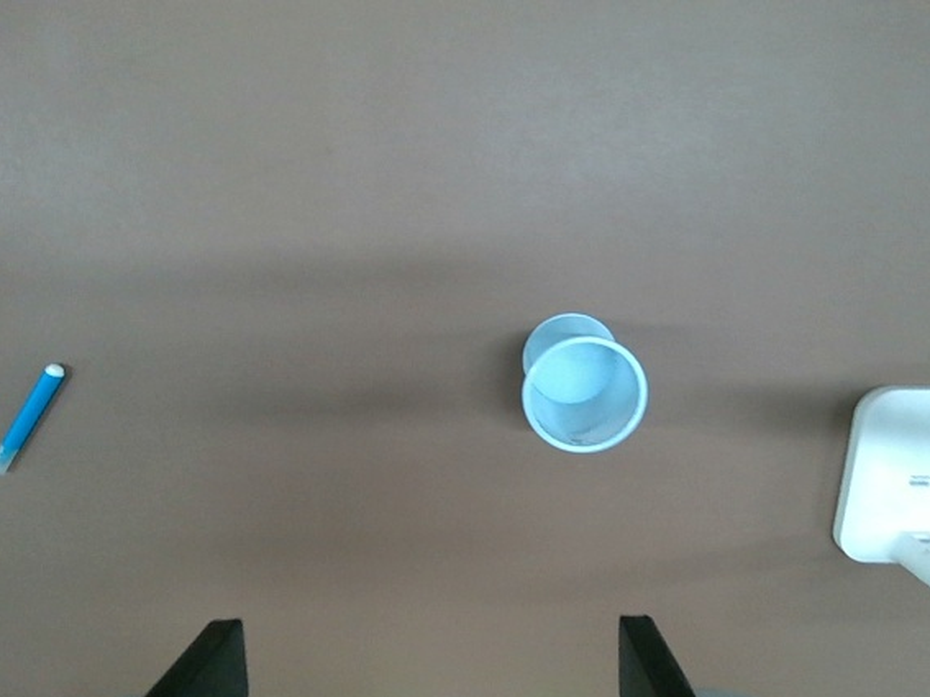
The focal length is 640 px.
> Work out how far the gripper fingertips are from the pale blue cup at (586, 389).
408 millimeters
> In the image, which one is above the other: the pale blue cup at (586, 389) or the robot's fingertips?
the pale blue cup at (586, 389)
